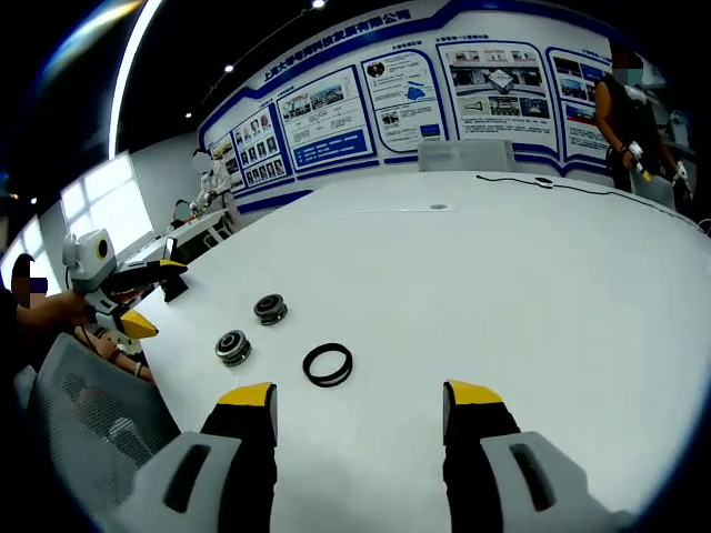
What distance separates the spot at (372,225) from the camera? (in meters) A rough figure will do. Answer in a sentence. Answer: The spot at (372,225) lies at roughly 0.49 m from the camera.
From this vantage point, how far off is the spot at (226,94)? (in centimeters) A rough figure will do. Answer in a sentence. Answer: The spot at (226,94) is at a depth of 236 cm.
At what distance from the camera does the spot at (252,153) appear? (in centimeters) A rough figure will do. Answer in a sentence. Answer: In camera coordinates, the spot at (252,153) has a depth of 287 cm.
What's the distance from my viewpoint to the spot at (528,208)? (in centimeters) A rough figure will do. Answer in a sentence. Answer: The range from the camera to the spot at (528,208) is 42 cm.
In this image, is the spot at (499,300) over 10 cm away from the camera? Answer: yes
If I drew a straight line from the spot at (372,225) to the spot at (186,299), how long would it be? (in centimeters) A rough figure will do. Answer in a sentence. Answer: A string stretched from the spot at (372,225) to the spot at (186,299) would measure 44 cm.
